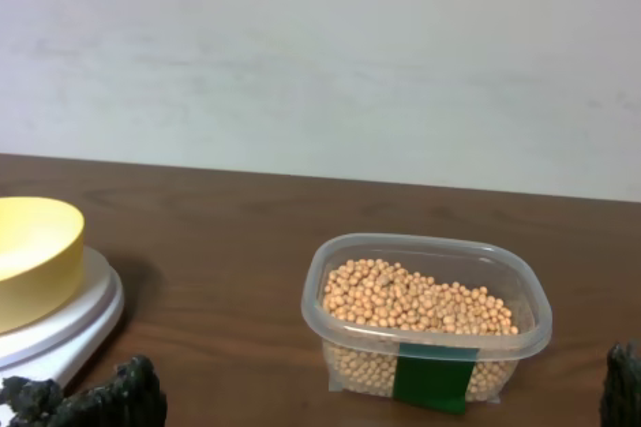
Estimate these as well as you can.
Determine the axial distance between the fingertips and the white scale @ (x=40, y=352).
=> 0.149 m.
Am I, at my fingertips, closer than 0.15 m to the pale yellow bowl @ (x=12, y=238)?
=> No.
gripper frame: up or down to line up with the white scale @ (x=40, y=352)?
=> Down.
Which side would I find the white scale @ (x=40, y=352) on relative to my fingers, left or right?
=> Left.
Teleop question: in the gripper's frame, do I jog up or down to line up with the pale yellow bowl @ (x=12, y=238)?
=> Down.
